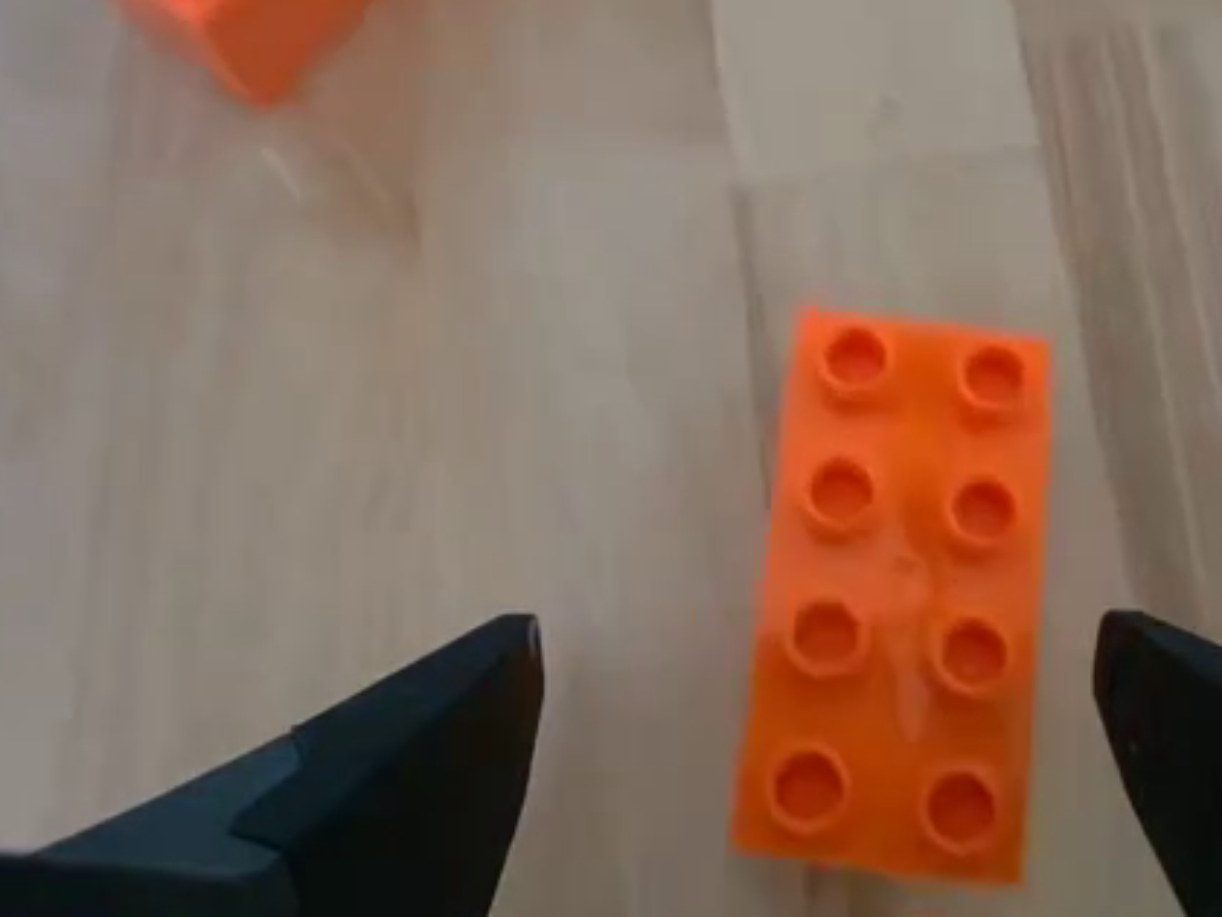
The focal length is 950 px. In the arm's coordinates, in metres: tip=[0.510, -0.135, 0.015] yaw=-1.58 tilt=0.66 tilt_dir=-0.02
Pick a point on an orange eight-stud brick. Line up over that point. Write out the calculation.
Orange eight-stud brick: at (900, 630)
Going straight down, the gripper lands at: (819, 671)
Error right in the image ~ 0.008 m
Error up in the image ~ 0.003 m
Image right, in the arm's axes = (cos(yaw), sin(yaw)) = (cos(-1.58), sin(-1.58)) = (-0.009, -1.000)
Image up, in the arm's axes = (-sin(yaw), cos(yaw)) = (1.000, -0.009)
Move = error right * image right + error up * image up = 0.008 * (-0.009, -1.000) + 0.003 * (1.000, -0.009) = (0.003, -0.008) m
New position = tip + move = (0.510, -0.135) + (0.003, -0.008) = (0.513, -0.143) m
Length of the move = sqrt(0.003**2 + (-0.008)**2) = 0.009 m
Lined up before moving (within 0.02 m)? 0.009 < 0.02, so yes
